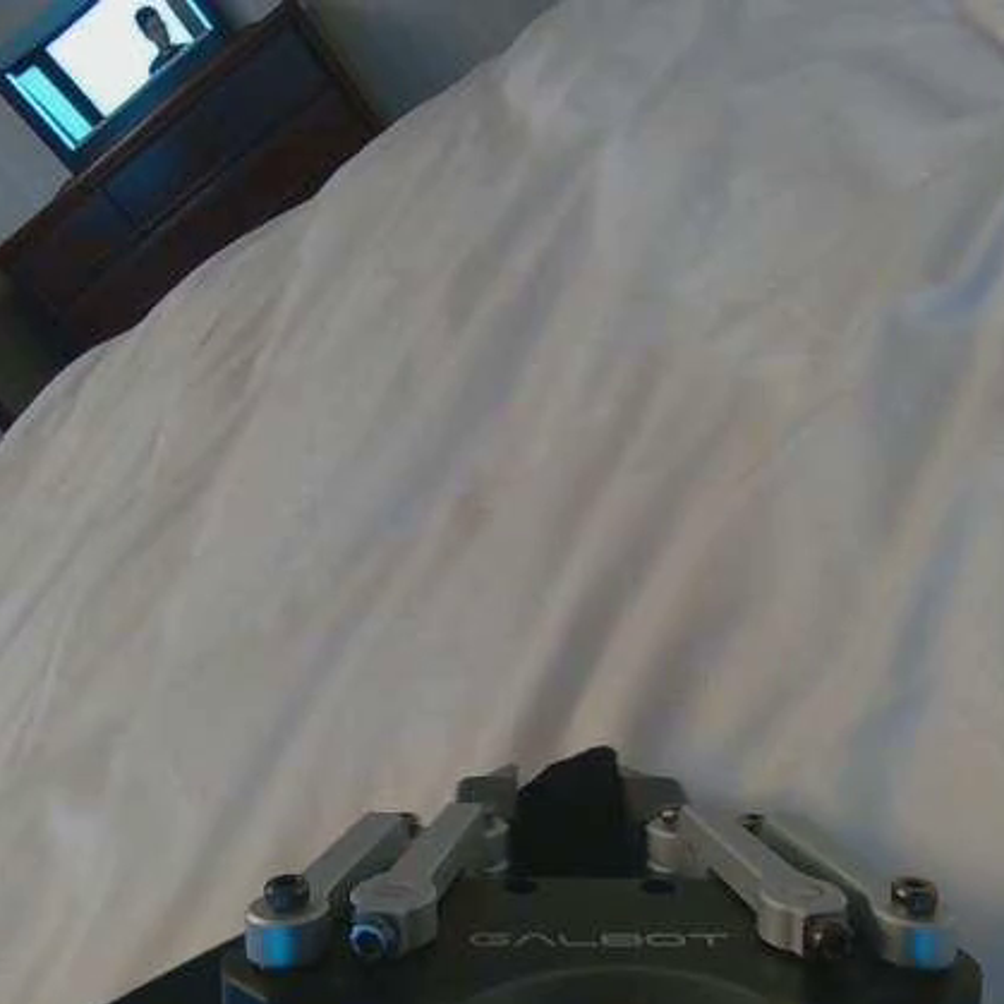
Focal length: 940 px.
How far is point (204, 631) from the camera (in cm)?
42.4
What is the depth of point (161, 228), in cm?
273.1
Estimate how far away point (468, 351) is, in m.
0.483
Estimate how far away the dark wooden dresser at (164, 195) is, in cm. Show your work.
Physical size ≈ 115.7 cm
Endpoints: (25, 300), (340, 64)
Size in pixels = sqrt((340 - 25)^2 + (300 - 64)^2) = 394 px
Depth = focal length * physical size / size in pixels = 940 * 115.7 / 394 = 276.0 cm
